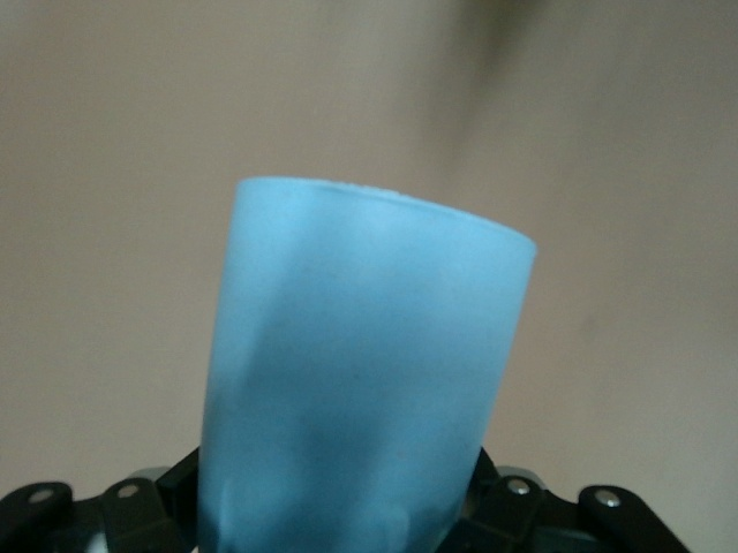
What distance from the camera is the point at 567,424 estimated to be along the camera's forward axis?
1.550 feet

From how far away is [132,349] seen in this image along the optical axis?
18.16 inches

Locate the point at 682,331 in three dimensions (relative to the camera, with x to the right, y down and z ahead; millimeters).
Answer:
(305, 49, 436)

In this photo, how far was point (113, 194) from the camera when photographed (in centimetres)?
41.3

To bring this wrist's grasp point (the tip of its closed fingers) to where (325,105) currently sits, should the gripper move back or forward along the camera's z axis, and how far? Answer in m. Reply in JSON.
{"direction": "forward", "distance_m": 0.220}

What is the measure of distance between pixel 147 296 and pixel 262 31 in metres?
0.270

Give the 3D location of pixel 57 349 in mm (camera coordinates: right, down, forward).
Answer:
(-331, 72, 464)

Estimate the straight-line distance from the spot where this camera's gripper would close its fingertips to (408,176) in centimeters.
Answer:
28.6

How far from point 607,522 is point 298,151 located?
363 millimetres

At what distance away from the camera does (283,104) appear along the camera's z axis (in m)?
0.385

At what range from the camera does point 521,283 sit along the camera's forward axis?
4.60 inches

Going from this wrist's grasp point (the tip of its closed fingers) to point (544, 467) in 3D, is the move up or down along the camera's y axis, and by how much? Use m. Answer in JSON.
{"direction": "down", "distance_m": 0.143}

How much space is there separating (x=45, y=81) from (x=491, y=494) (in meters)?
0.475

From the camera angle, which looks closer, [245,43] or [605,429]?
[245,43]

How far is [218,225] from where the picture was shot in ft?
1.373

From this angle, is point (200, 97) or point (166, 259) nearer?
point (200, 97)

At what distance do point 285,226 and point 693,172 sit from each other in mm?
428

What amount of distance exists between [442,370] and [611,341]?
1.324 ft

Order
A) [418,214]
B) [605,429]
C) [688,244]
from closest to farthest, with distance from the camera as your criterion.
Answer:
[418,214]
[688,244]
[605,429]

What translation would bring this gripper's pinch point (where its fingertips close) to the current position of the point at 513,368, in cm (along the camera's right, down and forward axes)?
(15.4, 2.6, 29.0)

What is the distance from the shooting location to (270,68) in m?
0.376

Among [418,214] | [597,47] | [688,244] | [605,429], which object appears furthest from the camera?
[605,429]

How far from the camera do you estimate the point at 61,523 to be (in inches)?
3.78

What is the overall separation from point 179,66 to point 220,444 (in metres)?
0.369

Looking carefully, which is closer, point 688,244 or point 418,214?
point 418,214

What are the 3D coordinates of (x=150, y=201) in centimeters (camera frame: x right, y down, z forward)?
(-20.7, -7.5, 41.4)

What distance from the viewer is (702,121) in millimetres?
377
